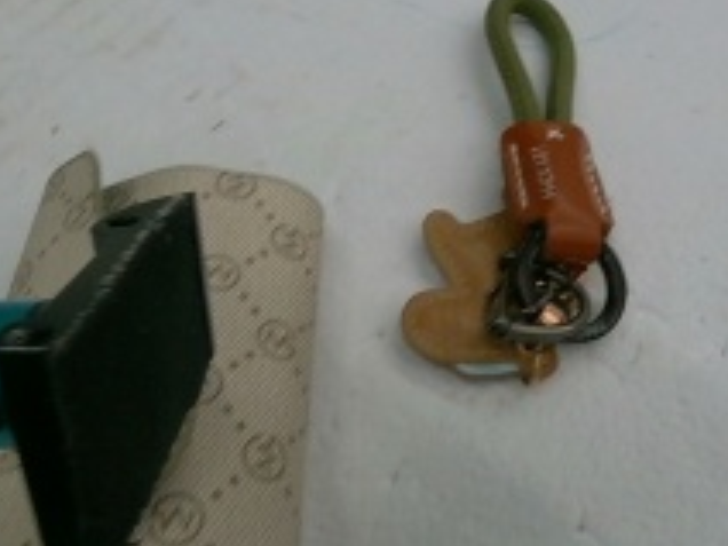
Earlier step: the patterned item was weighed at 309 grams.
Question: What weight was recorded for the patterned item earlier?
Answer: It was recorded as 309 grams.

Question: Depth estimate for the patterned pouch @ (238, 382), please.
Answer: 5.4 in

Question: Less than 3.4 in between the lens and point (221, 121)? Answer yes or no.
Answer: No

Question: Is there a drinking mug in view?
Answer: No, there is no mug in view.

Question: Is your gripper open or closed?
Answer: Can't tell from this view

Question: What's the depth to point (283, 5)?
Answer: 9.5 in

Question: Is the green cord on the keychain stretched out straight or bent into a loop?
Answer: Bent into a loop

Question: How far away does point (207, 503) sit from the point where this was shot?
Answer: 4.9 in

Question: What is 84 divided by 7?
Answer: 12

